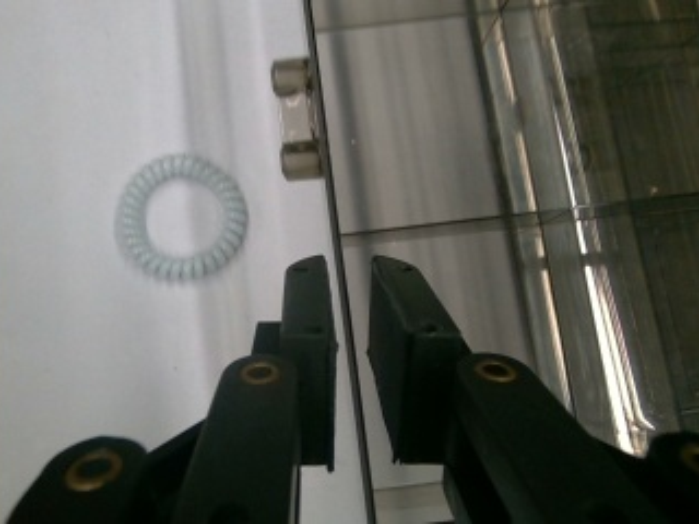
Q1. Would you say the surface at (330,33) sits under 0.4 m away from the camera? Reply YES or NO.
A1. YES

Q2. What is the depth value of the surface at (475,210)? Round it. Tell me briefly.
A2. Around 0.22 m.

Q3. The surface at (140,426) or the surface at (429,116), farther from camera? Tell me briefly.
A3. That's the surface at (429,116).

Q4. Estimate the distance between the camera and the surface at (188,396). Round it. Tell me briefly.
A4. Somewhere near 0.19 m.

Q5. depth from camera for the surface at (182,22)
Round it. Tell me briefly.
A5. 0.21 m.

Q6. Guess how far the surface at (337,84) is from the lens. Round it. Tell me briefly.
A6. I'd estimate 0.22 m.

